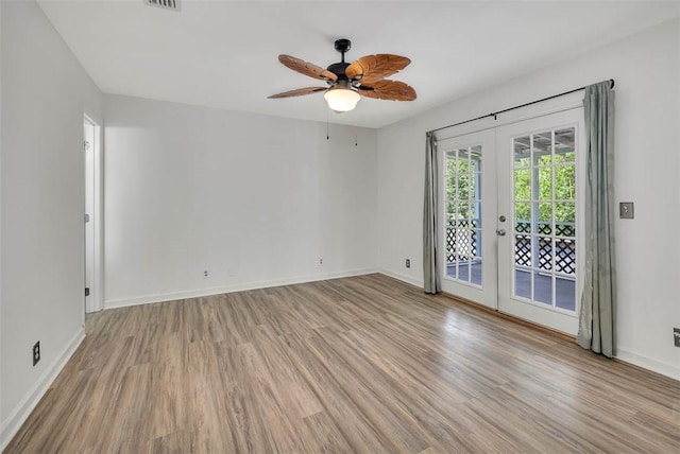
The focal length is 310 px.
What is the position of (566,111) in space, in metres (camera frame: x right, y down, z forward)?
(2.06, -1.05, 2.79)

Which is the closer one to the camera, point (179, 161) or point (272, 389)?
point (272, 389)

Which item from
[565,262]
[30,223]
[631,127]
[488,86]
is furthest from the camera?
[488,86]

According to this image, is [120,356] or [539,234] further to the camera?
[539,234]

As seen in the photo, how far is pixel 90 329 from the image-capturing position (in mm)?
3066

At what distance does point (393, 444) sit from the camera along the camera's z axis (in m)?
1.58

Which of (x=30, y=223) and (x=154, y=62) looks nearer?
(x=30, y=223)

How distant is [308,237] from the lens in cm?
494

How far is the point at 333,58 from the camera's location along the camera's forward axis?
2.74 m

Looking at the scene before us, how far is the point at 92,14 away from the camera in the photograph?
2107 mm

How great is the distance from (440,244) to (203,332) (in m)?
3.08

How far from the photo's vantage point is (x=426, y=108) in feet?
14.0

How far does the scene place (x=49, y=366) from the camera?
214cm

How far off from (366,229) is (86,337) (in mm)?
3968

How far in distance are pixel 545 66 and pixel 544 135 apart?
634 millimetres

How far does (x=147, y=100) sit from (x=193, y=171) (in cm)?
99

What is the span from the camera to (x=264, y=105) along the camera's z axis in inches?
161

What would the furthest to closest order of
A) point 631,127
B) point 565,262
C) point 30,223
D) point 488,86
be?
point 488,86, point 565,262, point 631,127, point 30,223

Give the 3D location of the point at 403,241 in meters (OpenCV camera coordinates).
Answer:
(1.02, 0.23, 4.97)

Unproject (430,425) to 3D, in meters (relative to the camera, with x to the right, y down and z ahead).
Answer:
(0.51, 1.12, 1.72)

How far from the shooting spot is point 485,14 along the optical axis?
2127mm

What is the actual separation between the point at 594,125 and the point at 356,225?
11.4ft

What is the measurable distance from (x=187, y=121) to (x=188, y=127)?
8 cm
